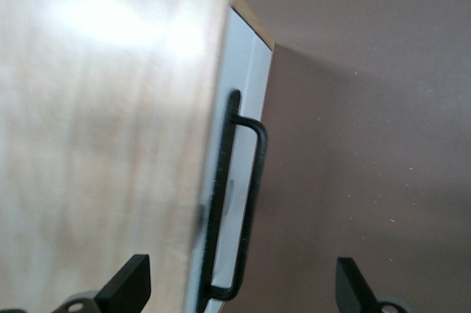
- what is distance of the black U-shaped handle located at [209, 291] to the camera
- Close to 26.5 cm.
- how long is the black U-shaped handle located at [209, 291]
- Roughly 15.7 cm.
